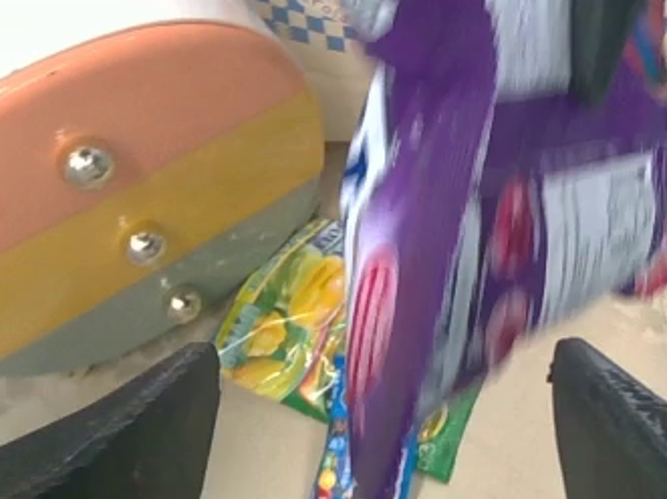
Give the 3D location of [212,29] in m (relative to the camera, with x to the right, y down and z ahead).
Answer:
(-0.051, -0.094, 0.340)

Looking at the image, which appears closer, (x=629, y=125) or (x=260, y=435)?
(x=629, y=125)

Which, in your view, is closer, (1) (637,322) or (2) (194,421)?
(2) (194,421)

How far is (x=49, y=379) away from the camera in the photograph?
527mm

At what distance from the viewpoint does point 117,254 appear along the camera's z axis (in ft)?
1.358

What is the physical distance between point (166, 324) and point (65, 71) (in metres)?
0.219

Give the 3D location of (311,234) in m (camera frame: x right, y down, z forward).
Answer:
(-0.013, -0.010, 0.516)

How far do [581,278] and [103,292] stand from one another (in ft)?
1.022

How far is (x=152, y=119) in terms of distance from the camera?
355 mm

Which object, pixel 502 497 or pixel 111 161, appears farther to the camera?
pixel 502 497

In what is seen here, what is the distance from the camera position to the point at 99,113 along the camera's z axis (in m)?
0.336

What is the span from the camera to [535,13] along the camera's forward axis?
0.154 m

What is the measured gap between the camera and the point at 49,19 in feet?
1.062

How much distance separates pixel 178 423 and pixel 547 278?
86 mm

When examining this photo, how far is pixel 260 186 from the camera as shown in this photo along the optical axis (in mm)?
441

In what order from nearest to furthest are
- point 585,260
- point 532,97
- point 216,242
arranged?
point 532,97, point 585,260, point 216,242

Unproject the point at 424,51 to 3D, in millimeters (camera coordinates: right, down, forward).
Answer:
(18, -38, 149)

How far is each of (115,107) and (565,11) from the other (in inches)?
8.85

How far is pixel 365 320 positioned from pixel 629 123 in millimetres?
86

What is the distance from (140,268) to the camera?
1.429 ft

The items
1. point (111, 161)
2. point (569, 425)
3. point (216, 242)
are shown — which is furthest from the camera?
point (216, 242)

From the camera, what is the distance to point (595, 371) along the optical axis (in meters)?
0.118
